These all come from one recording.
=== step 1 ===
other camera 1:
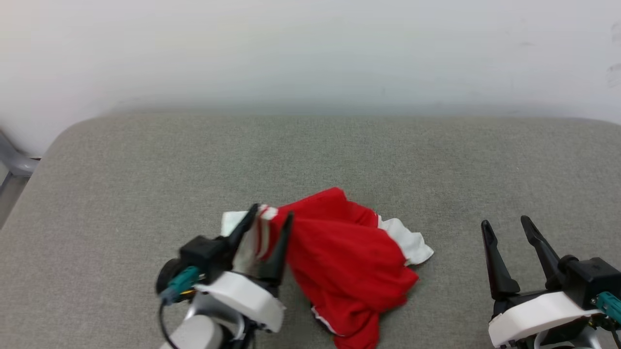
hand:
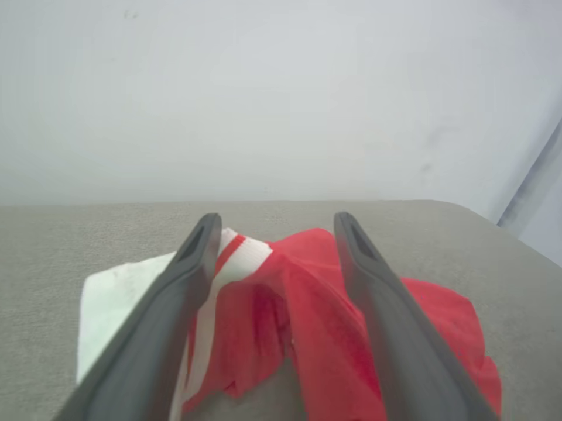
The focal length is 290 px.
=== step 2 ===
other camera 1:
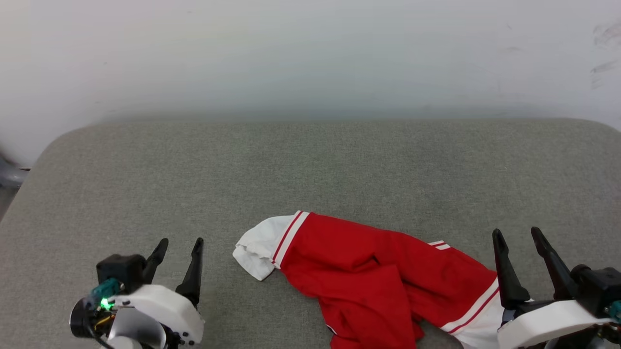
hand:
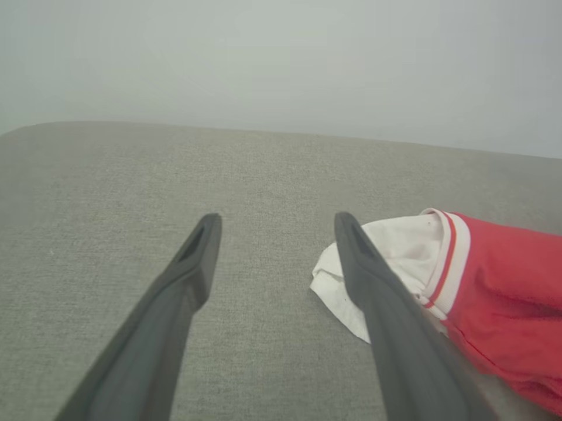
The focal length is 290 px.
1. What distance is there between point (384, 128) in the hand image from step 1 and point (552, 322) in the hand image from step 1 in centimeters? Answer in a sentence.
Measured in 3D, the distance from point (384, 128) in the hand image from step 1 to point (552, 322) in the hand image from step 1 is 48.6 centimeters.
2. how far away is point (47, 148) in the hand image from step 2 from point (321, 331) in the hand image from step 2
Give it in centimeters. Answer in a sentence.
As the crow flies, point (321, 331) in the hand image from step 2 to point (47, 148) in the hand image from step 2 is 38.2 centimeters.
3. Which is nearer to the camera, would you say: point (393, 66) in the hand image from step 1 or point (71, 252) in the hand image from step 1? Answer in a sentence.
For point (393, 66) in the hand image from step 1 versus point (71, 252) in the hand image from step 1, closer to the camera is point (71, 252) in the hand image from step 1.
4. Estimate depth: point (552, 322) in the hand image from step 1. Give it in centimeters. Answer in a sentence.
The distance from the camera to point (552, 322) in the hand image from step 1 is 34.5 centimeters.
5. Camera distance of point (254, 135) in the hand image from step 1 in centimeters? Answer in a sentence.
The range from the camera to point (254, 135) in the hand image from step 1 is 58.5 centimeters.
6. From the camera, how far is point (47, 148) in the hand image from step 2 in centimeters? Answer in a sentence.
Judging by eye, point (47, 148) in the hand image from step 2 is 34.8 centimeters from the camera.
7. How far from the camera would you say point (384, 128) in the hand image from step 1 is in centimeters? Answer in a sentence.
From the lens, point (384, 128) in the hand image from step 1 is about 67.7 centimeters away.
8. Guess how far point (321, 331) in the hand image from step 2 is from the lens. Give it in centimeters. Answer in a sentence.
Point (321, 331) in the hand image from step 2 is at a depth of 20.7 centimeters.
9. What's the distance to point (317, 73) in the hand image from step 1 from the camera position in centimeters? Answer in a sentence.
Point (317, 73) in the hand image from step 1 has a depth from the camera of 56.2 centimeters.
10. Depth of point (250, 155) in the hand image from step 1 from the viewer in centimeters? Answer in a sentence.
Point (250, 155) in the hand image from step 1 appears at a camera distance of 60.3 centimeters.
